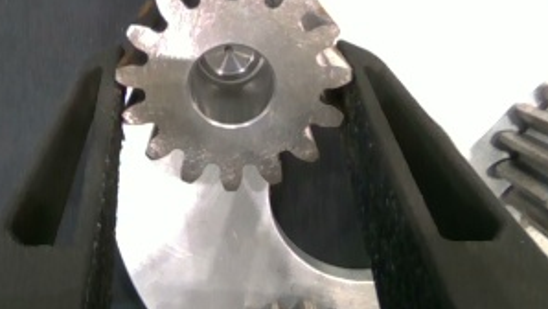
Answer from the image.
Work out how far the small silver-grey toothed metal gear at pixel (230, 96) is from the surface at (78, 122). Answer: It comes to 3.1cm.
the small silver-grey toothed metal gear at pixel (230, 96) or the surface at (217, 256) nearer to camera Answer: The small silver-grey toothed metal gear at pixel (230, 96) is the nearer one.
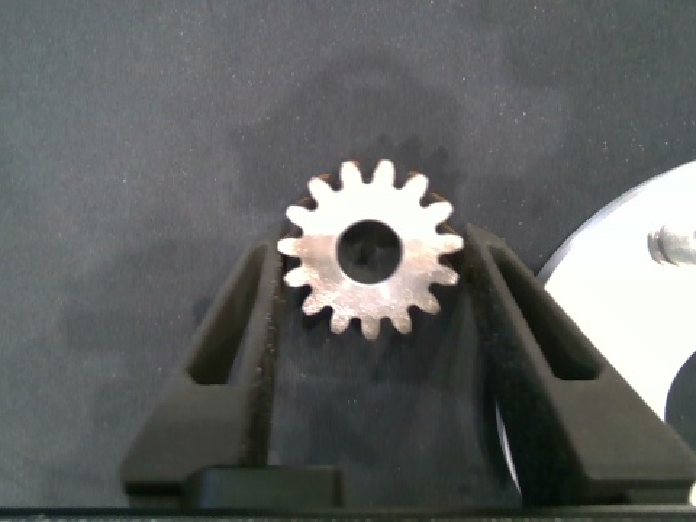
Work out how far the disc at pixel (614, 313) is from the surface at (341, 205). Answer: It comes to 7.6cm.
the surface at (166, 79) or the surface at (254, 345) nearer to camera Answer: The surface at (254, 345) is the nearer one.
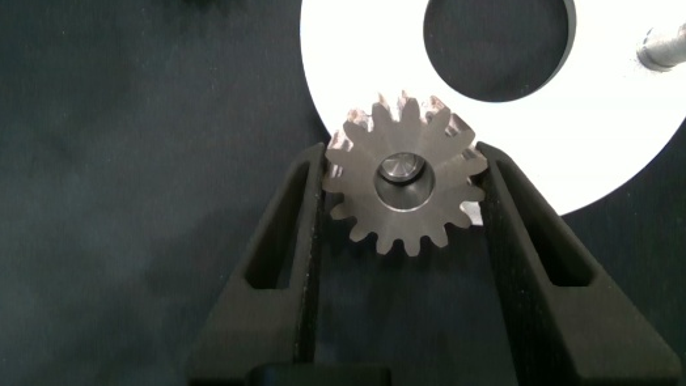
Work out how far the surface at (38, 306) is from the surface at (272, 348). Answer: It comes to 16.9cm.
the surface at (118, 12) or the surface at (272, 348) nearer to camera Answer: The surface at (272, 348) is the nearer one.
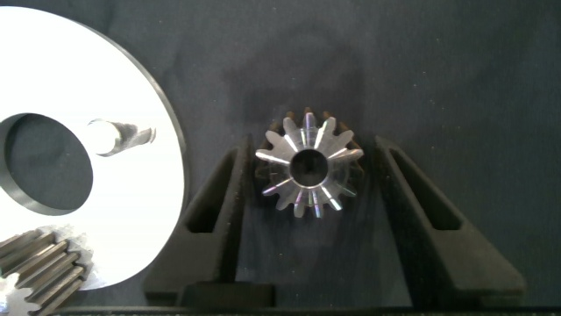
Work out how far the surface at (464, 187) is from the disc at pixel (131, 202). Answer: It comes to 15.7cm.
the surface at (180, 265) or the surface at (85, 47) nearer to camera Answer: The surface at (180, 265) is the nearer one.
